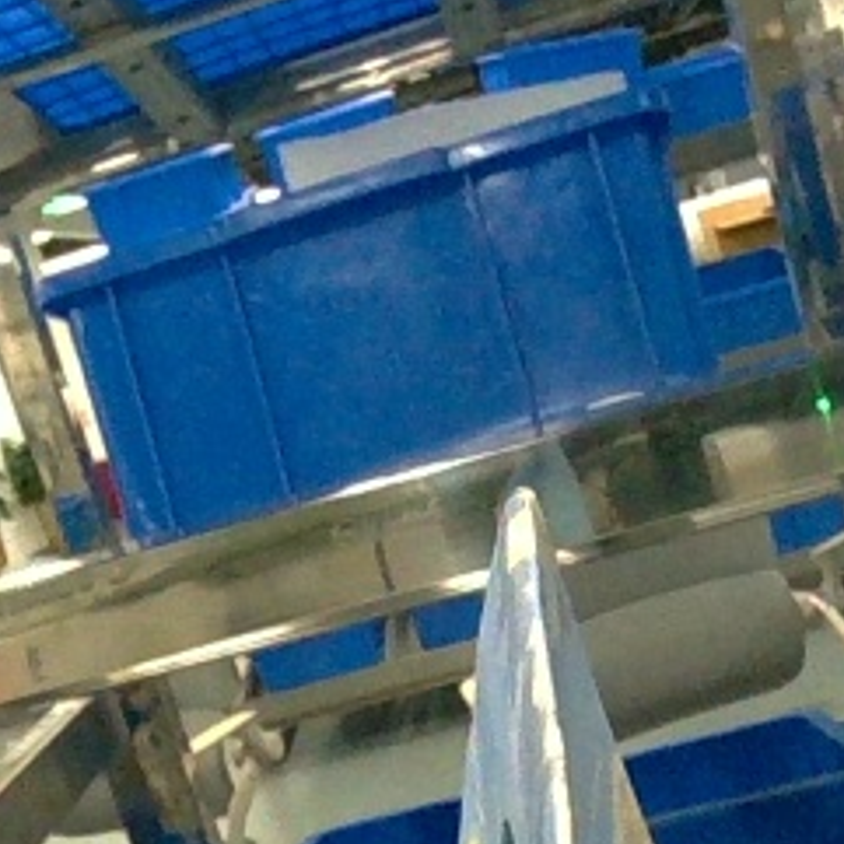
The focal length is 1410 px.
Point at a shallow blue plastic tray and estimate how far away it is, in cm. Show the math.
Position in the image: (432, 306)
Edge pixels: (96, 407), (680, 235)
Size in the image = √((680 − 96)² + (407 − 235)²) = 609 px
True size ≈ 33.2 cm
Depth = focal length × true size ÷ size in the image = 1410 × 33.2 ÷ 609 = 76.9 cm
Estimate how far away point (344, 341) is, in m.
0.770
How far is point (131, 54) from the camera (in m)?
0.950
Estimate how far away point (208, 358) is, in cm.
77.8
